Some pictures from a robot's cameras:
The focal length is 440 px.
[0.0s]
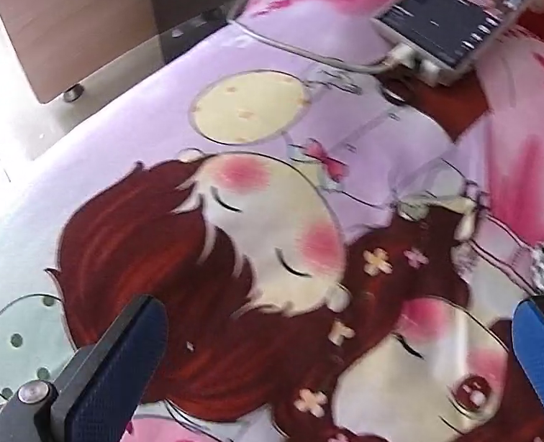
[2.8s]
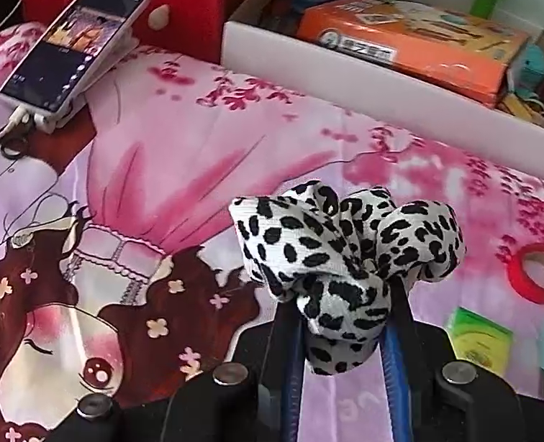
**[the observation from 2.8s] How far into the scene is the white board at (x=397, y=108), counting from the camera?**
16.1 in.

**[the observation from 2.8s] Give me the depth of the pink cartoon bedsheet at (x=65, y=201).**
11.6 in.

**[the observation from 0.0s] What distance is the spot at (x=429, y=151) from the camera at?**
9.9 in.

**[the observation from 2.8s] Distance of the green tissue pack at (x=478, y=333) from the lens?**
10.2 in.

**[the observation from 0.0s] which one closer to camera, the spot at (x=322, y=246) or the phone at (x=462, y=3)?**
The spot at (x=322, y=246).

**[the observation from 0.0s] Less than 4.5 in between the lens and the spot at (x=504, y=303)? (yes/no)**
No.

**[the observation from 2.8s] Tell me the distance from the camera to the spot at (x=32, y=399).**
8.5 in.

